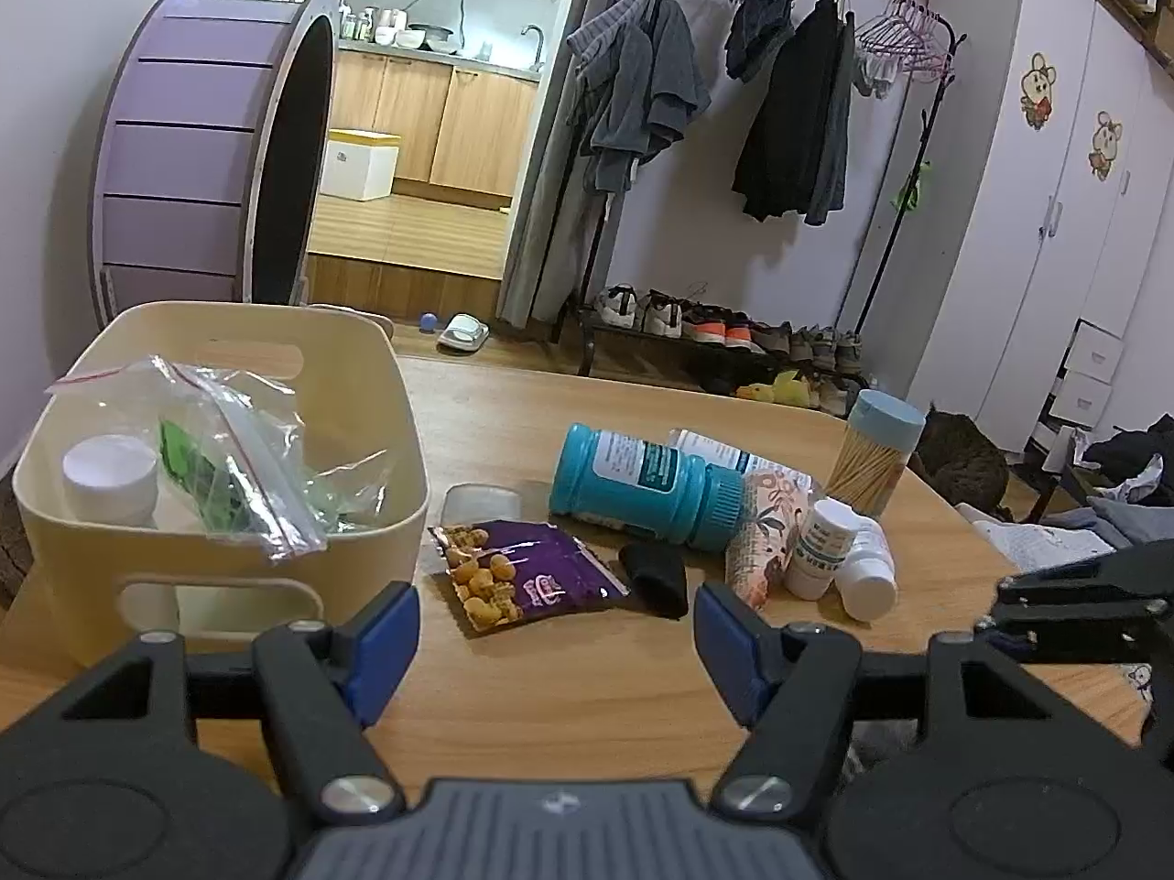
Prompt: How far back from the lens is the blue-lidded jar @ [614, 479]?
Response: 0.327 meters

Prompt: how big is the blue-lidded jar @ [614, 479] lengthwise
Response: 0.094 meters

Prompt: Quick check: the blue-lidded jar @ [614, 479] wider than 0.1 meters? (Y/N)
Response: N

